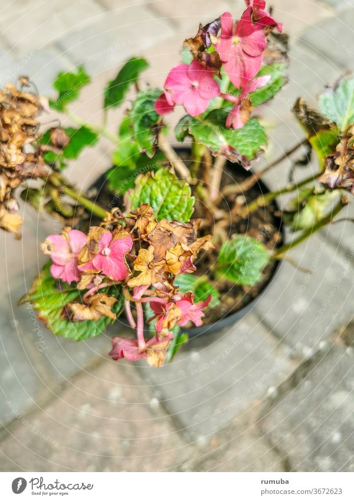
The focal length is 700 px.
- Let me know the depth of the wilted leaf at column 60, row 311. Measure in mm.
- Estimated at 582 mm.
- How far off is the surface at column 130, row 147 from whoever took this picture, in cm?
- Somewhere near 64.9 cm.
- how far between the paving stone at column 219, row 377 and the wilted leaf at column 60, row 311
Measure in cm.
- Around 18.7 cm.
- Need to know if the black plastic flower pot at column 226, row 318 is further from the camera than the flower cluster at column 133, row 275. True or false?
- true
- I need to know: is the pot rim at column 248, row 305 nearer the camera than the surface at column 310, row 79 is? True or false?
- true
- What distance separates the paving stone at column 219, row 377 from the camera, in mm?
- That's 684 mm.
